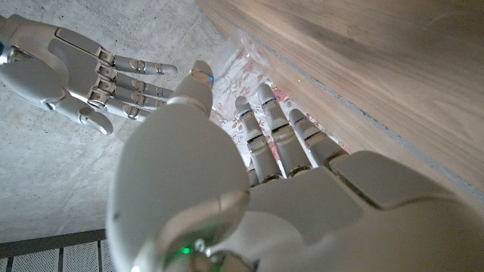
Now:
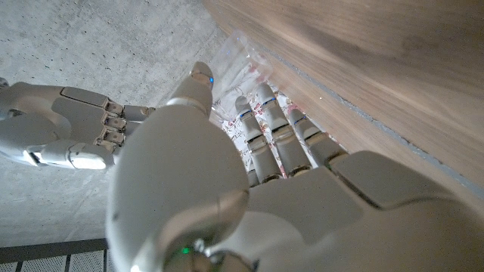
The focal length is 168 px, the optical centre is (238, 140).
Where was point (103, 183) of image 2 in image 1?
[92, 175]
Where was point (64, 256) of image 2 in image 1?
[56, 250]
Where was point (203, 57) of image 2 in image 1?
[188, 43]
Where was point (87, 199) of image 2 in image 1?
[76, 192]
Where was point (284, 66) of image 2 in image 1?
[267, 52]
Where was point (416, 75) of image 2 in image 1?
[359, 56]
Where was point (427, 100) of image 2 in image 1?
[369, 76]
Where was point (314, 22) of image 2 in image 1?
[286, 11]
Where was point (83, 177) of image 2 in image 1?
[70, 169]
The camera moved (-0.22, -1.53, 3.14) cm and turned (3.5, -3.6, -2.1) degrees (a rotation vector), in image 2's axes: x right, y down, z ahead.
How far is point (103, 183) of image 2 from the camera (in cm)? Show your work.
In image 1: (92, 175)
Lens distortion: small
Without the rotation = (92, 175) rotated by (-3.5, 3.6, 2.1) degrees = (107, 179)
Parallax in x = 107 − 103 = 4 px, too small to triangulate
Depth ≈ 94.6 cm
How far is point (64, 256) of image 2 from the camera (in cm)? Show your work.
In image 1: (56, 250)
Lens distortion: small, but non-square pixels can throw off triangulation
Depth ≈ 104.0 cm
